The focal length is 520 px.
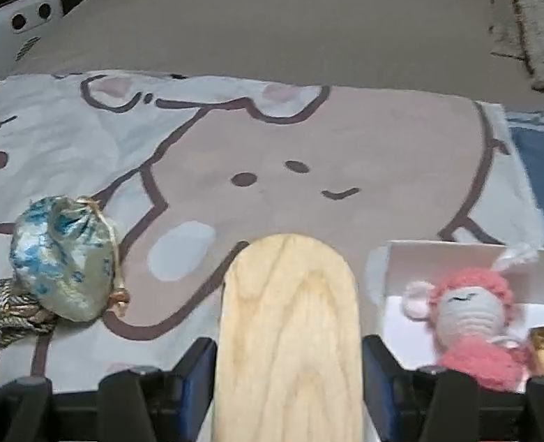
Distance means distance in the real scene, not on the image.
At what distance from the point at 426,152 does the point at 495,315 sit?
22.1 centimetres

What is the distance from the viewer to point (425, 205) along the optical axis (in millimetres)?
426

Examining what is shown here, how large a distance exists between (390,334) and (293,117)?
10.70 inches

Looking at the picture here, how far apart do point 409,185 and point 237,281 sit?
33.5 cm

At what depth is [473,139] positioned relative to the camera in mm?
475

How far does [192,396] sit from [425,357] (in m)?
0.245

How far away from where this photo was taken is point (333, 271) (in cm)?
14.3

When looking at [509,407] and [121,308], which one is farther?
[121,308]

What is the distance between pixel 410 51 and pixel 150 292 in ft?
1.673

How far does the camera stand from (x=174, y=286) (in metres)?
0.378

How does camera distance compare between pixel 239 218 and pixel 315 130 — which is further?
pixel 315 130

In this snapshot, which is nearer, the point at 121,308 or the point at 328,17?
the point at 121,308

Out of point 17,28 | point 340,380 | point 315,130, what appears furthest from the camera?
point 17,28

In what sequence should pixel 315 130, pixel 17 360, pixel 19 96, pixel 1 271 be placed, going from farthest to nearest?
pixel 19 96, pixel 315 130, pixel 1 271, pixel 17 360

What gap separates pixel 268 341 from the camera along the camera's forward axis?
0.130 m

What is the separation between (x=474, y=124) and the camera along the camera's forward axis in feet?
1.617

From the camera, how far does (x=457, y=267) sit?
33.4 centimetres

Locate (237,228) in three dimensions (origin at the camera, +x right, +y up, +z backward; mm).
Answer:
(-28, -6, -420)

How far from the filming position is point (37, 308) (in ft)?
1.105

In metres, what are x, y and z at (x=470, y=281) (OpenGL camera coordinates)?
(0.122, -0.037, -0.302)

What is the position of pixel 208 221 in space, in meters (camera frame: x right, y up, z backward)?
(-0.053, 0.000, -0.427)

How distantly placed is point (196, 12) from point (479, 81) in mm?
454

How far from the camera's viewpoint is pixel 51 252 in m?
0.322
